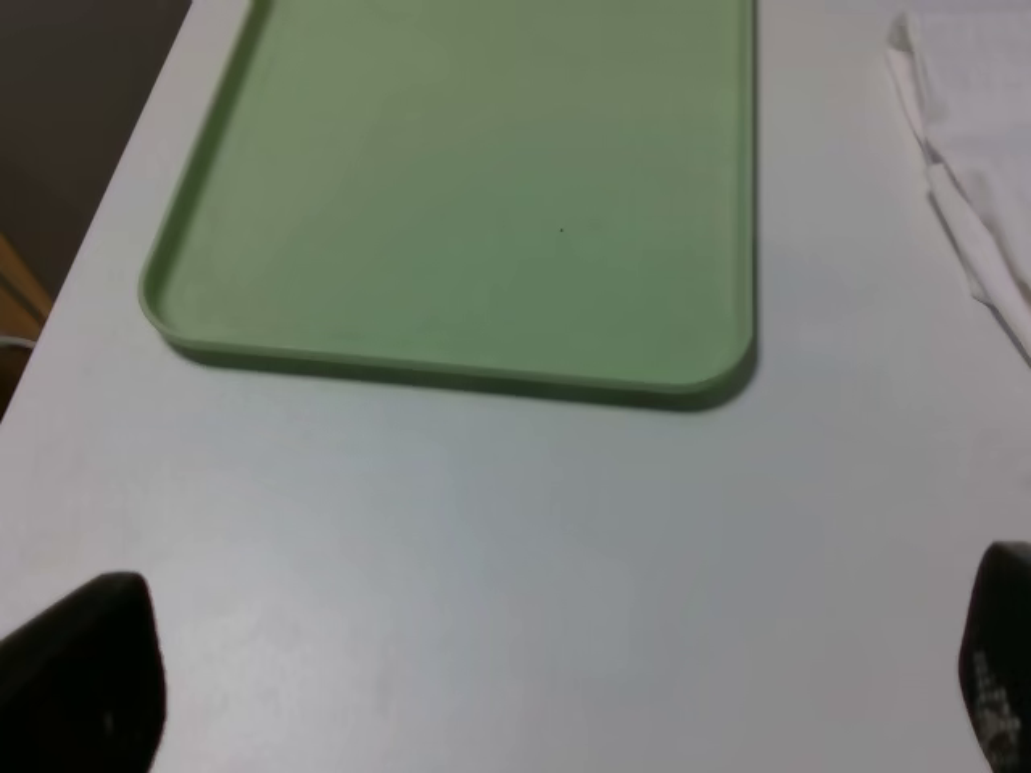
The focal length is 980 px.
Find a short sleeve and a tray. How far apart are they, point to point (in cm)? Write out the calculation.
Short sleeve: at (977, 160), depth: about 46.9 cm
Tray: at (466, 194), depth: about 46.3 cm
Difference across the image: about 24.2 cm
Depth difference = 46.9 - 46.3 = 0.6 cm
Distance = sqrt(difference across the image^2 + depth difference^2) = sqrt(24.2^2 + 0.6^2) = 24.2 cm
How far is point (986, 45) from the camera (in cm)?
51.2
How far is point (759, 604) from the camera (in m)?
0.361
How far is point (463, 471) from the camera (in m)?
0.390
